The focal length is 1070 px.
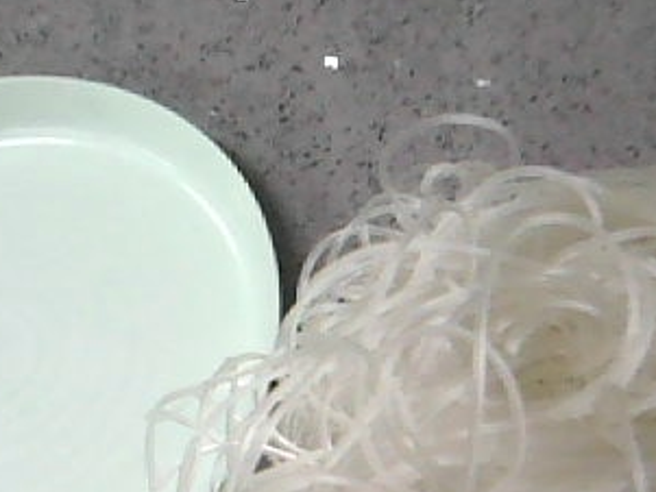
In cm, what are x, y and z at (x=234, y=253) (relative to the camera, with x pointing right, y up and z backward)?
(-2.8, -0.2, -32.8)

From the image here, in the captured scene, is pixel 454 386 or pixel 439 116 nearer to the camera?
pixel 454 386

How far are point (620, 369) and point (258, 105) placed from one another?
20.0 cm

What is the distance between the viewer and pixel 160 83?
0.381m

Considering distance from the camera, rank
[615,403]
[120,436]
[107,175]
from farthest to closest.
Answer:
[107,175]
[120,436]
[615,403]

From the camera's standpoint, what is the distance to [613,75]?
14.19 inches

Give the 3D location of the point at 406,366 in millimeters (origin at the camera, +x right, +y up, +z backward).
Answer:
(15, -24, -208)

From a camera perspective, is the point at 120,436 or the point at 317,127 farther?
the point at 317,127

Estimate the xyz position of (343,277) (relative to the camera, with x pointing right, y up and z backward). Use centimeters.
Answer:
(0.4, -0.7, -25.2)

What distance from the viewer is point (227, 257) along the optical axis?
12.96 inches

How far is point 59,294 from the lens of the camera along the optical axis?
341mm

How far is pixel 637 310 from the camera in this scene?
20.6cm

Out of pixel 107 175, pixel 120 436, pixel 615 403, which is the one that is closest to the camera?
pixel 615 403

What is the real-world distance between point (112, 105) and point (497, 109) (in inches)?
4.97

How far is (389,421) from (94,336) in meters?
0.151

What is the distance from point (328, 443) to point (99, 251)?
0.152 meters

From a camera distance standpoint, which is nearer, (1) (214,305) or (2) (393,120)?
(1) (214,305)

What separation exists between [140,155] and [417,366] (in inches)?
6.93

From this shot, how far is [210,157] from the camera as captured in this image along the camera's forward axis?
1.112ft

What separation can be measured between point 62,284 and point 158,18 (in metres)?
0.110

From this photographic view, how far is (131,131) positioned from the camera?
35.6 centimetres

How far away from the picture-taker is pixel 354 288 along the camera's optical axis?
0.244 metres

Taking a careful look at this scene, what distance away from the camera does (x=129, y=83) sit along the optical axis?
38.3 cm
